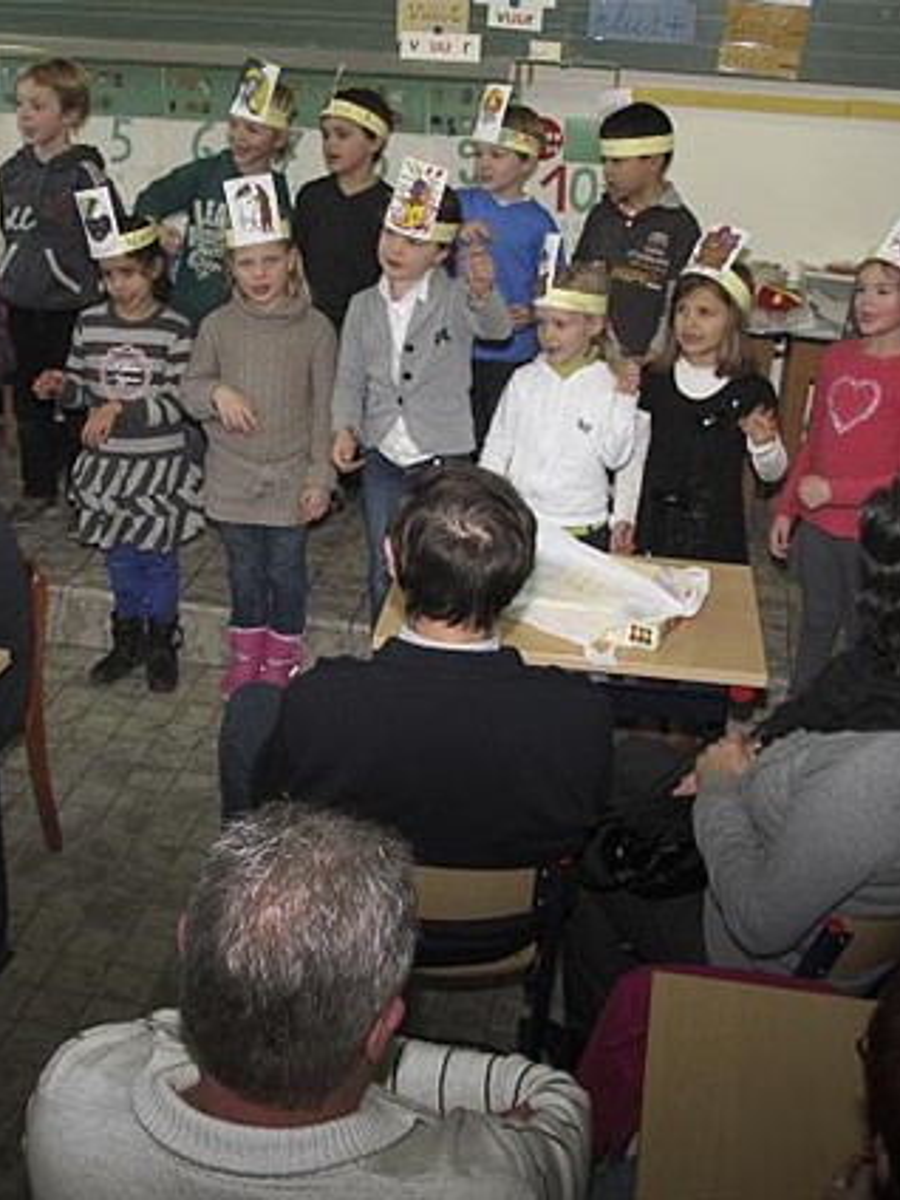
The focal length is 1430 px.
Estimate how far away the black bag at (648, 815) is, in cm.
243.4
